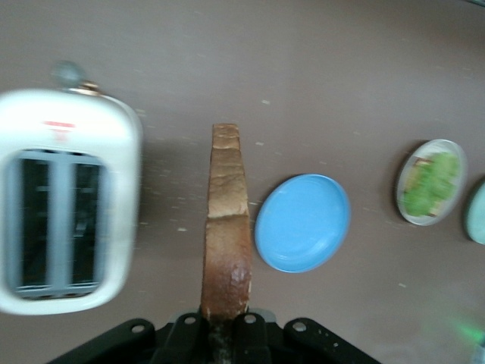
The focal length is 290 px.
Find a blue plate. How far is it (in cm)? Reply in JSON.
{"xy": [304, 218], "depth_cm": 57.2}
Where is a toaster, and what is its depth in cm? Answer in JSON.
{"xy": [71, 140], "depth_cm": 25.9}
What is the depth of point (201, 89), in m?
0.445
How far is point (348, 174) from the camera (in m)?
0.589
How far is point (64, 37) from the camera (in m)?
0.368
